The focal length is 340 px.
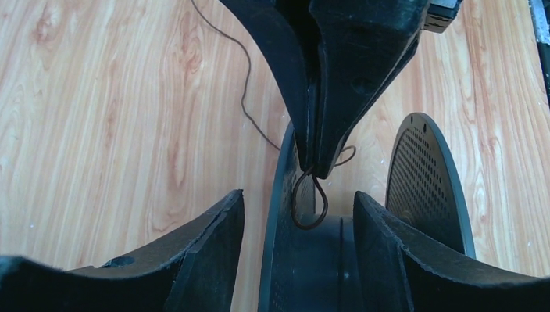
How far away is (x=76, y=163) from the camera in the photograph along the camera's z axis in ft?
1.18

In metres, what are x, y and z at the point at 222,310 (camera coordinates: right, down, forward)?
(-0.017, 0.051, 0.111)

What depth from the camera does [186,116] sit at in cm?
35.8

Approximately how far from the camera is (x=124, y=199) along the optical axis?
0.34m

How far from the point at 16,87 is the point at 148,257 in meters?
0.43

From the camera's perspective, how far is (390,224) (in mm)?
104

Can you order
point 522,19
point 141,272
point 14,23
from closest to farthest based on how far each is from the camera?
point 141,272 < point 522,19 < point 14,23

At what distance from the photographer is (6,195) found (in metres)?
0.36

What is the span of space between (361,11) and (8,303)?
7.0 cm

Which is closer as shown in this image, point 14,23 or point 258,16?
point 258,16

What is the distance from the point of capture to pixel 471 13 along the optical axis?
345 mm

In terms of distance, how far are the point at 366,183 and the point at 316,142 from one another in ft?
0.58

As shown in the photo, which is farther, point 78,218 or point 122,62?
point 122,62

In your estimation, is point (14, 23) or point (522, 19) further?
point (14, 23)

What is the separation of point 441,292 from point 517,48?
0.37 metres

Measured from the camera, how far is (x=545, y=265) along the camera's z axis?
0.26 m

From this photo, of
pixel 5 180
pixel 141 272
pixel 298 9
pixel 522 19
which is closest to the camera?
pixel 141 272

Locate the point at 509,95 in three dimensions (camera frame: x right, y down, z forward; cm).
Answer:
(23.0, -6.0, 31.2)

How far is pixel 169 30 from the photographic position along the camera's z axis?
39.6 cm

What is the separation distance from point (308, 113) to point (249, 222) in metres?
0.20

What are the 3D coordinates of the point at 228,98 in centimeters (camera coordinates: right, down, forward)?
(-4.8, -5.9, 35.7)

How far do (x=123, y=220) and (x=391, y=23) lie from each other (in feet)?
1.07

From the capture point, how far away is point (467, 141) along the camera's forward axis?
30.5cm
